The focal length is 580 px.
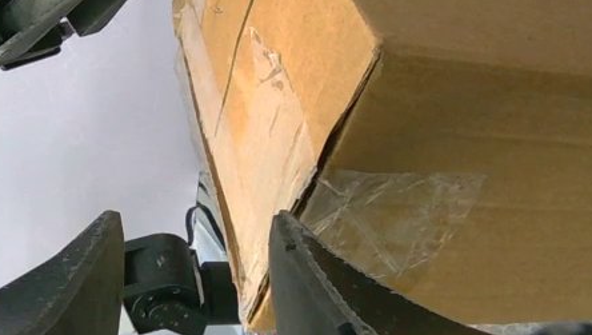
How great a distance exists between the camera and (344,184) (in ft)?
0.498

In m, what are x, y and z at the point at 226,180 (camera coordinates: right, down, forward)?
(-0.027, 0.005, 0.219)

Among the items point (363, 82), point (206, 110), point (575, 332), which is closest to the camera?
point (575, 332)

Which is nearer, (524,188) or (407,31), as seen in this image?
(407,31)

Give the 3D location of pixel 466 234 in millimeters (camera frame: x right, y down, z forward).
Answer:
(50, 20, 183)

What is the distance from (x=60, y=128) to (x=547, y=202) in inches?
27.84

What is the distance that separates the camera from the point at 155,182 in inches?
32.83

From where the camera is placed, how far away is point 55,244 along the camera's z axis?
31.34 inches

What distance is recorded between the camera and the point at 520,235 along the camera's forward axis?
7.49 inches

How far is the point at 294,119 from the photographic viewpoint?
0.164 metres

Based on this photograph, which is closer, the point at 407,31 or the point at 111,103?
the point at 407,31

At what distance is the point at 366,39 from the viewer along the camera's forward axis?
0.132 meters

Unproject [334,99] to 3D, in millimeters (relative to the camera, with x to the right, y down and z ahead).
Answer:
(9, -16, 142)

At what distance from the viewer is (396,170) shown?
6.03 inches

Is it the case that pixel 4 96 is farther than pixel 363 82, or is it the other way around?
pixel 4 96

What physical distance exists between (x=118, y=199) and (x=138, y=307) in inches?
13.67

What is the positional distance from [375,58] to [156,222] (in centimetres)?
76.3

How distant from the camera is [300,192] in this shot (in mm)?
154

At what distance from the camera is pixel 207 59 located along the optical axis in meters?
0.248

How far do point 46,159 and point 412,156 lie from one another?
719 millimetres

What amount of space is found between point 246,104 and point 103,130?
638 millimetres

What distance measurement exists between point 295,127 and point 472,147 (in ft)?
0.149

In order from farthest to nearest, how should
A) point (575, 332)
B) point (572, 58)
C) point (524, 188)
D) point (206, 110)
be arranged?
point (206, 110), point (524, 188), point (572, 58), point (575, 332)
